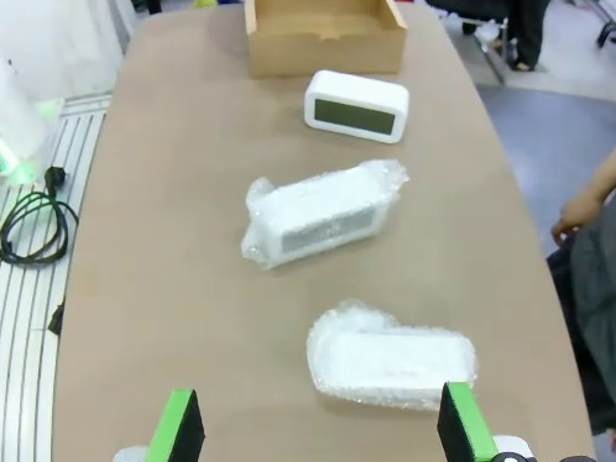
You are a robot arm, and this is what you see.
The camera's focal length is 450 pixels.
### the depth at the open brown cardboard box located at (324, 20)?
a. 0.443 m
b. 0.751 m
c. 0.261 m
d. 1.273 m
b

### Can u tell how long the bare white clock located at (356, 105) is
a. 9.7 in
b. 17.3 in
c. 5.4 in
c

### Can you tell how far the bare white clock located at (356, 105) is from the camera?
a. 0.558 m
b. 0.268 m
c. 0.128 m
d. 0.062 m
a

